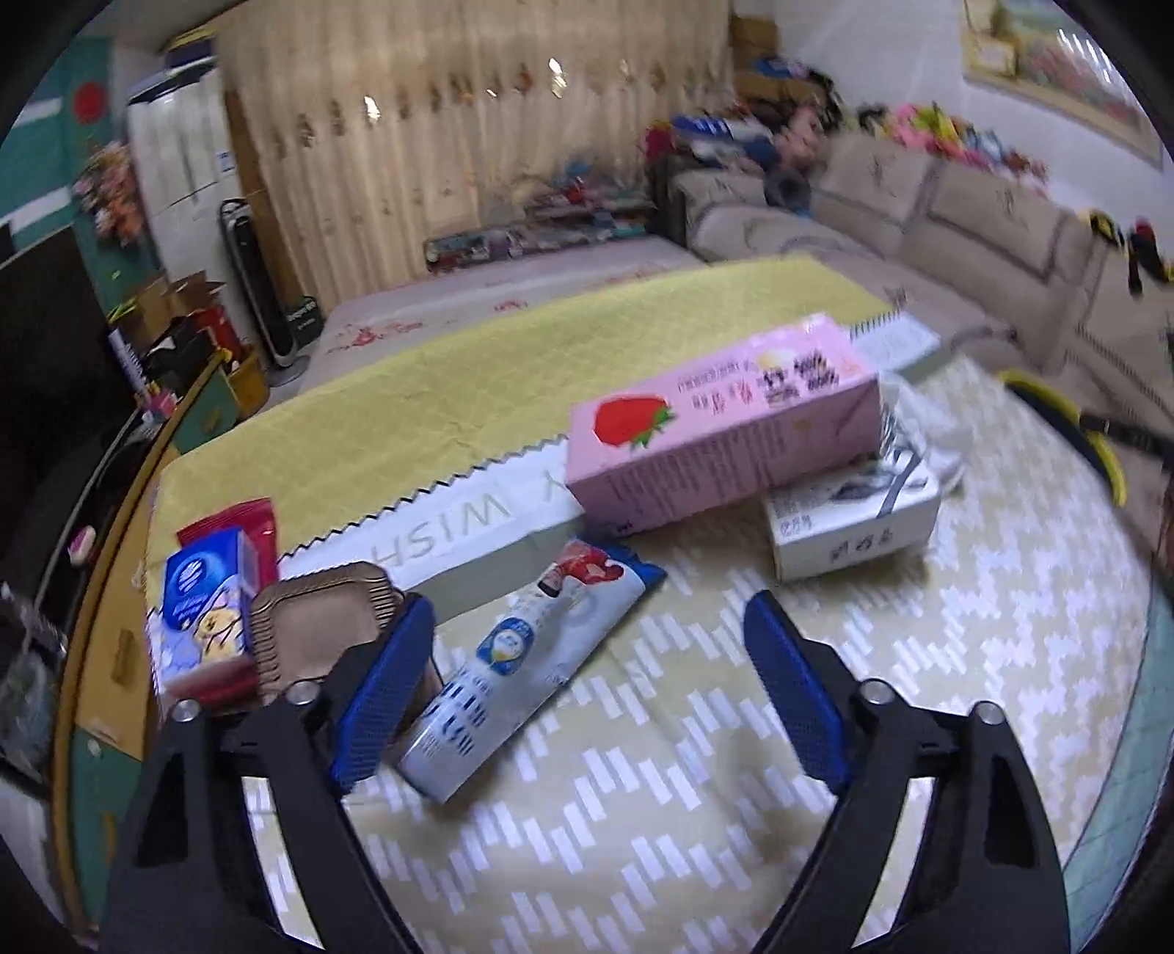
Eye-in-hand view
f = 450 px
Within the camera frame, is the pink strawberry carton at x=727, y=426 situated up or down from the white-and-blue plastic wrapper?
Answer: Up.
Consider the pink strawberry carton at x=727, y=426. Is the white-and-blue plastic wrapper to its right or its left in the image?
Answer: Left.
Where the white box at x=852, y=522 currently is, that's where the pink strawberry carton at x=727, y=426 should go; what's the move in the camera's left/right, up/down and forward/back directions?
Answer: 49 millimetres to the right; 33 millimetres down; 2 millimetres back.
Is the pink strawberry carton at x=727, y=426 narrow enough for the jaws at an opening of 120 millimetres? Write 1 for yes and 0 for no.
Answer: 1
